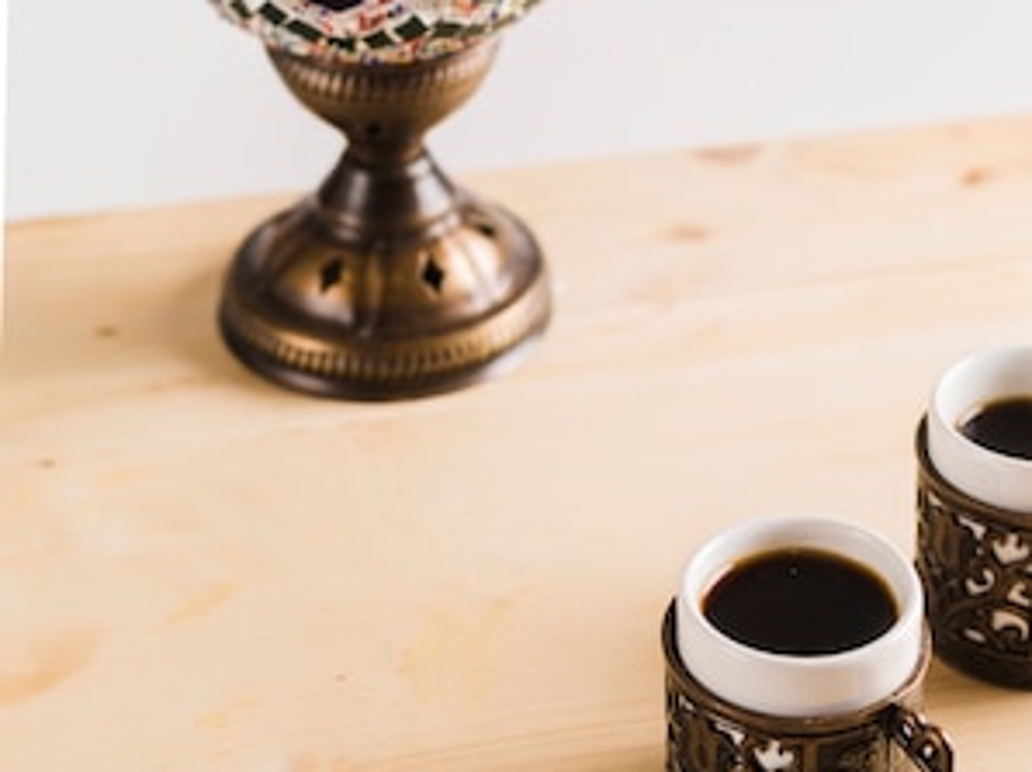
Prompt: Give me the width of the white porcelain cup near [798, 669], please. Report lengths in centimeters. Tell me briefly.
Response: About 5.7 centimetres.

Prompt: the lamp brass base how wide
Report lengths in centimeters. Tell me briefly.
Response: Something like 9.5 centimetres.

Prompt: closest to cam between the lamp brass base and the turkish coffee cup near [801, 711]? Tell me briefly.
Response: It's the turkish coffee cup.

